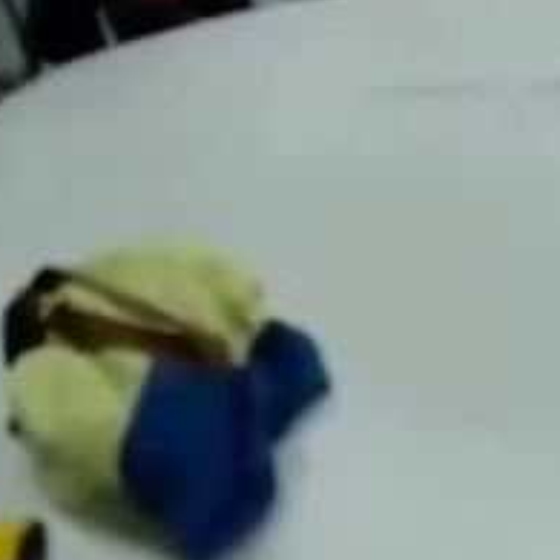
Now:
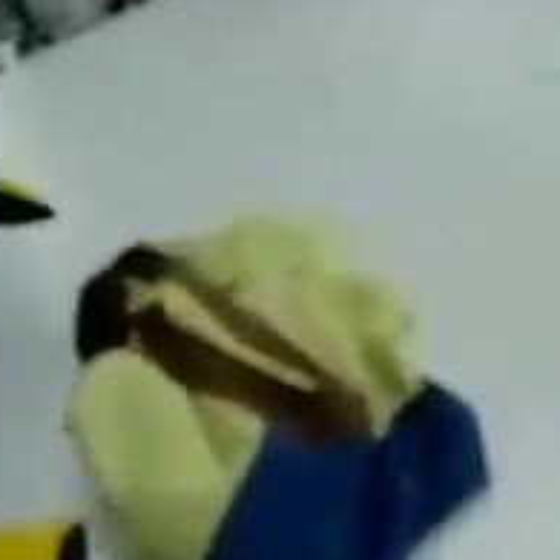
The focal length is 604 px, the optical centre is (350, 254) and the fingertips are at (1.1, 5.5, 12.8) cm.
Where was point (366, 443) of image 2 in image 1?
[228, 369]
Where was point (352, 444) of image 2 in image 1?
[218, 370]
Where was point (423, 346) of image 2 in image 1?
[274, 309]
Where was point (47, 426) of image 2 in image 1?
out of view
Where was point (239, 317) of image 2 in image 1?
[125, 299]
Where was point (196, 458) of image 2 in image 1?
[101, 393]
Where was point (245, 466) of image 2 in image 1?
[138, 390]
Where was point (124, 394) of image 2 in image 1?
[44, 370]
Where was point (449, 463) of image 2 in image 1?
[295, 375]
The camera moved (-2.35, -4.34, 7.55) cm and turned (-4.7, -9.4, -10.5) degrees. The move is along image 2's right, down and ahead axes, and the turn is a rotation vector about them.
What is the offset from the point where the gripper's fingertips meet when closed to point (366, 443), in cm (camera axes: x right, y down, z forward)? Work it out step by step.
Match in image 1: (228, 369)
Lens distortion: small
With the camera's turn undone = (228, 369) rotated by (4.7, 9.4, 10.5) degrees = (315, 302)
Disparity in y = 302 − 443 = -141 px
Pixels from centre = 302 − 254 = 48 px
Depth = (focal length × move down − pixels from centre × move ahead) / disparity = (604 × (-4.34) − 48 × 7.55) / (-141) = (-2621.36 − 362.4) / (-141) = -2983.76 / (-141) = 21.2 cm
Right of the camera ≈ 0.6 cm
Down from the camera ≈ 6.9 cm
Offset = (right, down, depth) − fingertips = (0.6, 6.9, 21.2) − (1.1, 5.5, 12.8) = (-0.5, 1.4, 8.4) cm
Would the fingertips close on that exact spot? no
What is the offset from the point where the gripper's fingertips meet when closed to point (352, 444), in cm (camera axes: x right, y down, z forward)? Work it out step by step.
Match in image 1: (218, 370)
Lens distortion: small
With the camera's turn undone = (218, 370) rotated by (4.7, 9.4, 10.5) degrees = (306, 301)
Disparity in y = 301 − 444 = -143 px
Pixels from centre = 301 − 254 = 47 px
Depth = (focal length × move down − pixels from centre × move ahead) / disparity = (604 × (-4.34) − 47 × 7.55) / (-143) = (-2621.36 − 354.85) / (-143) = -2976.21 / (-143) = 20.8 cm
Right of the camera ≈ 0.1 cm
Down from the camera ≈ 6.8 cm
Offset = (right, down, depth) − fingertips = (0.1, 6.8, 20.8) − (1.1, 5.5, 12.8) = (-1.0, 1.3, 8.0) cm
Would the fingertips close on that exact spot? no
